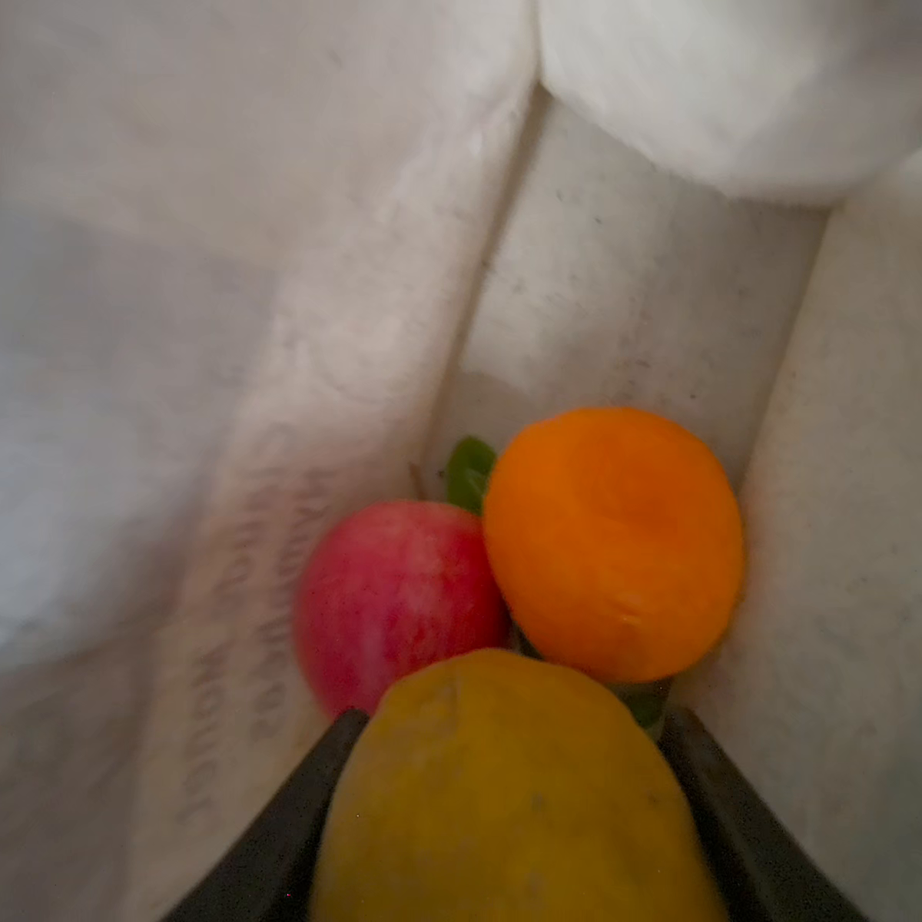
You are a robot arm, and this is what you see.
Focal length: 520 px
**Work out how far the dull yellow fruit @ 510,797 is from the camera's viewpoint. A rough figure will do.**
Depth: 7 centimeters.

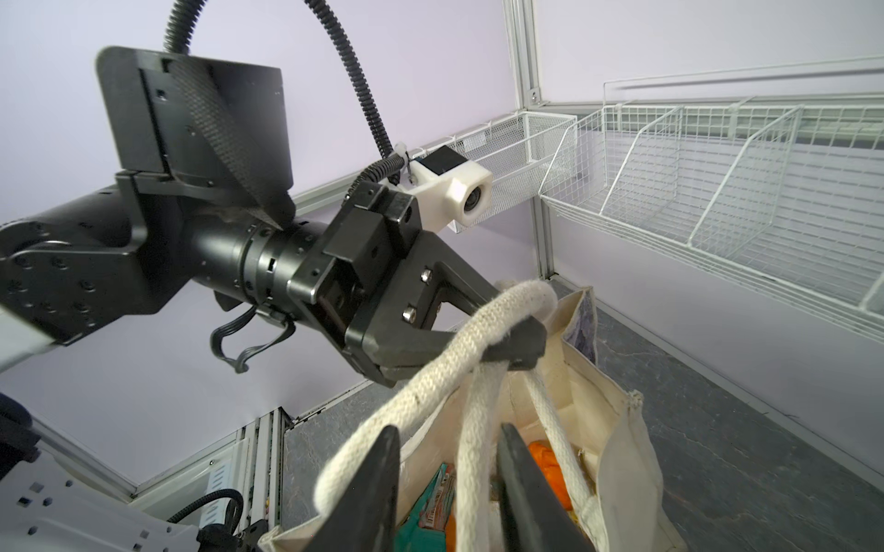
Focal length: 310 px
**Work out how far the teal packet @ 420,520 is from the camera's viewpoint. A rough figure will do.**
Depth: 32 centimeters.

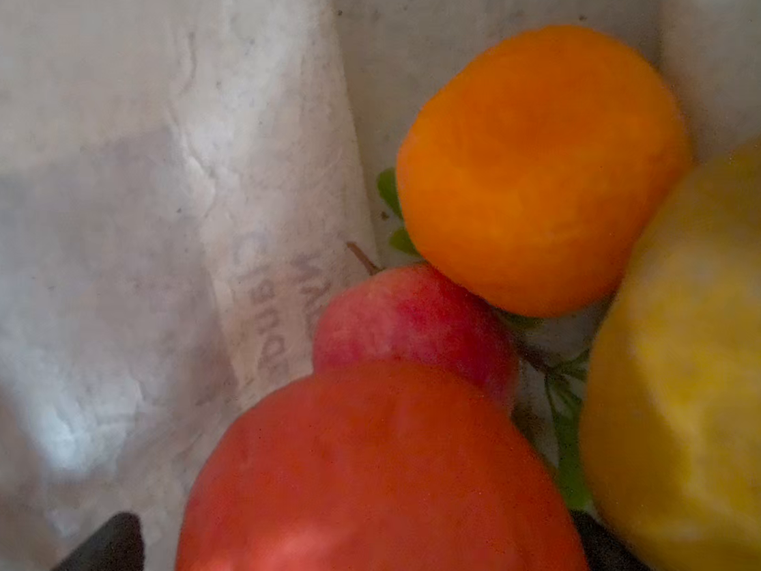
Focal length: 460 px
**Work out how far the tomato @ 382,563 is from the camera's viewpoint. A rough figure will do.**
Depth: 7 centimeters.

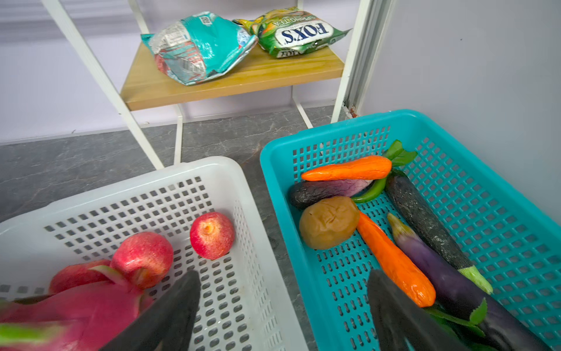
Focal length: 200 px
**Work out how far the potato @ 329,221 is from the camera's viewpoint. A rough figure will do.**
Depth: 24 centimeters.

